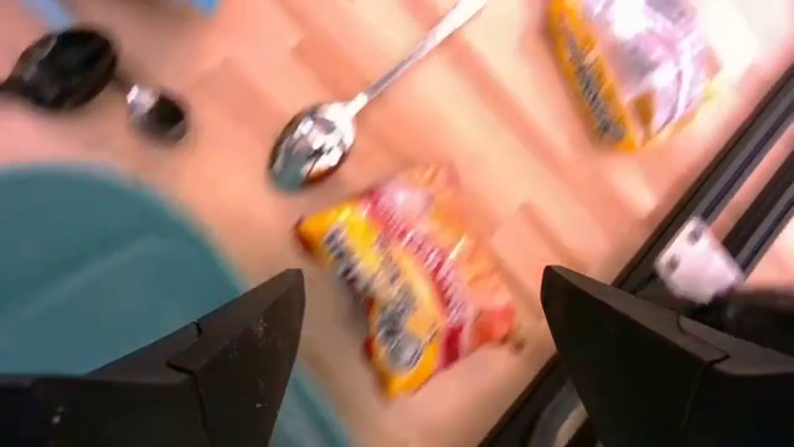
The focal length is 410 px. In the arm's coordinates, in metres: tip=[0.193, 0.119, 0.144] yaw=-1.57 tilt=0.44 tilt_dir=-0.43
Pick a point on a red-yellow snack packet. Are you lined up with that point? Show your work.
Red-yellow snack packet: pixel (410, 292)
Spot straight below the gripper: (375, 265)
Error right in the picture ≈ 0.019 m
Error up in the picture ≈ -0.015 m
Picture right, in the arm's axes = (cos(yaw), sin(yaw)) = (cos(-1.57), sin(-1.57)) = (0.001, -1.000)
Picture up, in the arm's axes = (-sin(yaw), cos(yaw)) = (1.000, 0.001)
Move = error right * picture right + error up * picture up = 0.019 * (0.001, -1.000) + (-0.015) * (1.000, 0.001) = (-0.015, -0.019) m
Goal = tip + move = (0.193, 0.119) + (-0.015, -0.019) = (0.178, 0.100) m
Distance to move = sqrt((-0.015)^2 + (-0.019)^2) = 0.024 m
Lined up (within 0.02 m)? 0.024 >= 0.02, so no
